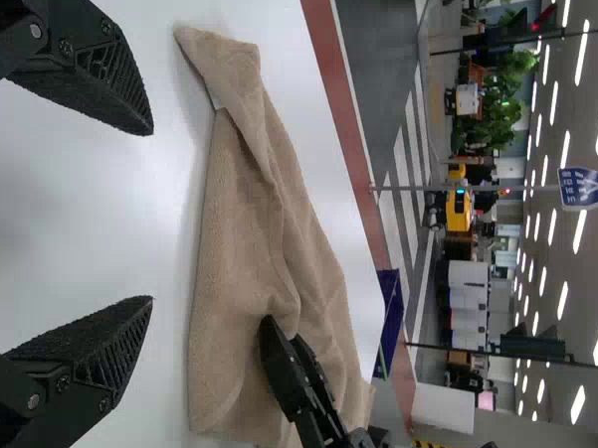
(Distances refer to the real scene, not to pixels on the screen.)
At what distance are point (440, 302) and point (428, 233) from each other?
7.338 feet

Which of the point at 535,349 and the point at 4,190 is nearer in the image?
the point at 4,190

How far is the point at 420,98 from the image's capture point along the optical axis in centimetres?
628.9

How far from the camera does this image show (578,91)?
22.861ft

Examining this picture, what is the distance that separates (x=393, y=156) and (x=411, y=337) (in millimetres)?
2978

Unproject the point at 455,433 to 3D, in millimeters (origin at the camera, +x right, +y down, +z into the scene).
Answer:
(2344, 3153, 5880)

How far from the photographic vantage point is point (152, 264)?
276mm

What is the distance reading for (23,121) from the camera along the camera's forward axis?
0.196 meters

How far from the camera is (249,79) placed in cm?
33.4

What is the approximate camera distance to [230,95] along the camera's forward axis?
0.322 m

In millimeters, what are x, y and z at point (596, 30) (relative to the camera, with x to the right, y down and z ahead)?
(4484, -2929, 5758)

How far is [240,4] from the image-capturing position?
353 millimetres

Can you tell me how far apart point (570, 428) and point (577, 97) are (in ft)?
18.320

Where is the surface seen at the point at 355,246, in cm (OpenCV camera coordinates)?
(9.7, 3.9, 67.3)

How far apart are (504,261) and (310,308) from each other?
10422mm

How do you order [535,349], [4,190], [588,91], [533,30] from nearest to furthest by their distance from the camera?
[4,190] → [535,349] → [533,30] → [588,91]

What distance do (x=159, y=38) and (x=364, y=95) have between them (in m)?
3.508

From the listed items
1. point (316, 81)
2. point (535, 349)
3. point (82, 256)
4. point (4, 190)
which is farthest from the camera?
point (535, 349)

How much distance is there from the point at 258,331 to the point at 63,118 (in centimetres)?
25.3

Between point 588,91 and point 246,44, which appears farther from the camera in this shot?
point 588,91

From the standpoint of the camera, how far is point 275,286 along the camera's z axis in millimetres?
391

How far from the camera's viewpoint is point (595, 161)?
243.65 inches

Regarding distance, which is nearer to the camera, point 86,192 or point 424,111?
point 86,192
